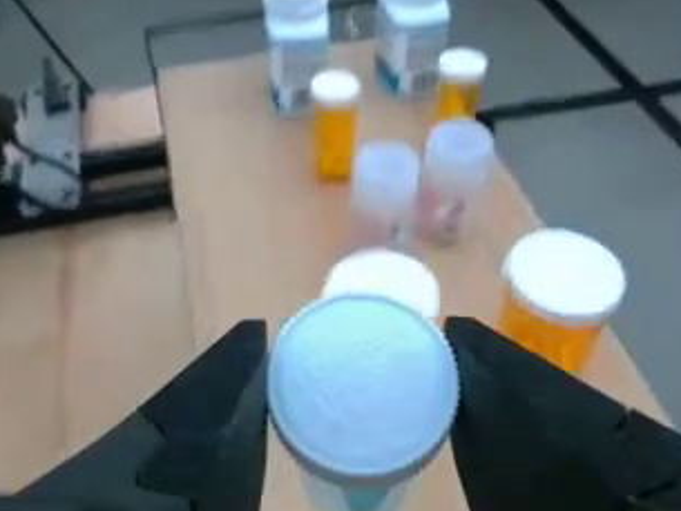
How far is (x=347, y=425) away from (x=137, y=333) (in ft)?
1.501

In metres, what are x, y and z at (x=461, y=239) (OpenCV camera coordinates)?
(0.063, -0.009, 0.391)

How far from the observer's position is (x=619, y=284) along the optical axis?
0.287 m

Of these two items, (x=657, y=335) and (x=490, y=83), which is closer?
(x=657, y=335)

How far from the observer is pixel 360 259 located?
29.1cm

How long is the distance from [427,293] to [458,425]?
0.183 meters

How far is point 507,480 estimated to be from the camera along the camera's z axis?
3.29 inches

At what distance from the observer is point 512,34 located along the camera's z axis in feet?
7.820

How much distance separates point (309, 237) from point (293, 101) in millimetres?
108

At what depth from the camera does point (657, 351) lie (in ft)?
5.027

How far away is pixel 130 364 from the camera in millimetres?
506

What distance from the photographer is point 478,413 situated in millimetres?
91

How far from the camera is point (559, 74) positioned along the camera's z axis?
222.0cm

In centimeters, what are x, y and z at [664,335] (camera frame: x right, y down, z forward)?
(66.8, 16.5, 156.4)

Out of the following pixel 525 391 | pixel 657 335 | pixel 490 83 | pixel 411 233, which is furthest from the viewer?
pixel 490 83

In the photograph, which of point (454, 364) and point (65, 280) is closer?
point (454, 364)

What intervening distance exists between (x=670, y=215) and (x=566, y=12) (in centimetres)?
99.1

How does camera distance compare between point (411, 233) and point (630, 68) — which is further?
point (630, 68)

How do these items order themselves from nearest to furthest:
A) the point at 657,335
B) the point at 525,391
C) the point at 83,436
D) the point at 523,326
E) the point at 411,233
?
the point at 525,391, the point at 523,326, the point at 411,233, the point at 83,436, the point at 657,335

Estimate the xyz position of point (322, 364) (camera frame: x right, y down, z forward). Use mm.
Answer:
(-3, 15, 99)

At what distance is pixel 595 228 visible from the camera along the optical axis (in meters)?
1.772

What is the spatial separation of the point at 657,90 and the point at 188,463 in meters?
2.365

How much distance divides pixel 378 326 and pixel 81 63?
2.424 m
